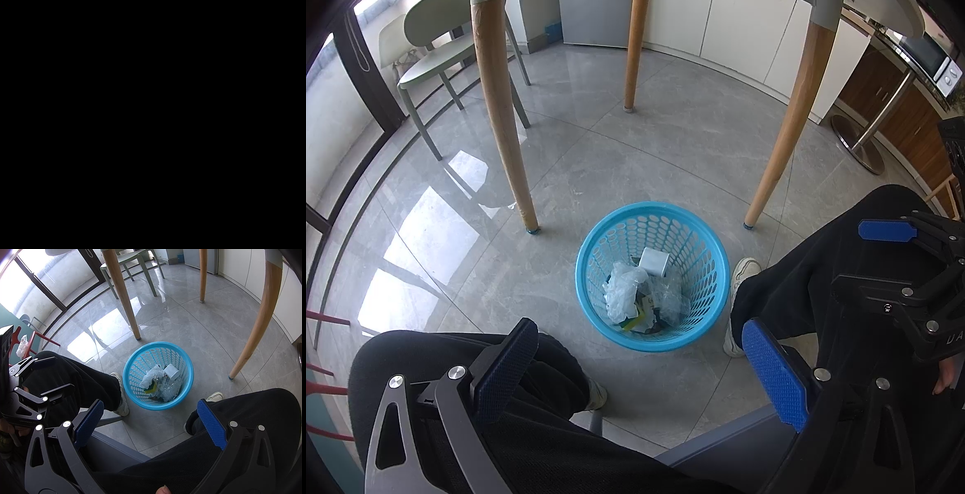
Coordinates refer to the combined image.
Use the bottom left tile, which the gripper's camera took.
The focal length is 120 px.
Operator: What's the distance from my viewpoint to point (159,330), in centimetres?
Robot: Roughly 79 centimetres
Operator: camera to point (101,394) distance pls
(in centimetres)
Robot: Roughly 43 centimetres
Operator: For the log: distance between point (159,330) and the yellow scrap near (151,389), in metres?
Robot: Roughly 0.45 metres
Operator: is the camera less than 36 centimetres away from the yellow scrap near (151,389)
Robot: No
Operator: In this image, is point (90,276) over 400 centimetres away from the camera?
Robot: No
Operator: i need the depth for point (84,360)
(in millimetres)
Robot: Roughly 886 millimetres
